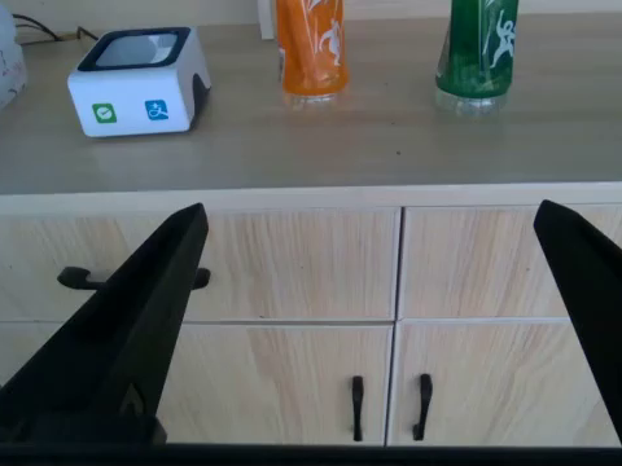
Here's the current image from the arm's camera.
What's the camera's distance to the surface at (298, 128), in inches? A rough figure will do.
13 inches
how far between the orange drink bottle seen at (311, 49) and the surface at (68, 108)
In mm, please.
246 millimetres
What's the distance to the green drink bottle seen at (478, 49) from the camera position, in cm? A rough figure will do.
31 centimetres
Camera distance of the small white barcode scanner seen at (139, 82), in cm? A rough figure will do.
30 centimetres
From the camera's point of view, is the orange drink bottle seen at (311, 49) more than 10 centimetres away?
yes
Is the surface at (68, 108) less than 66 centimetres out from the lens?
yes
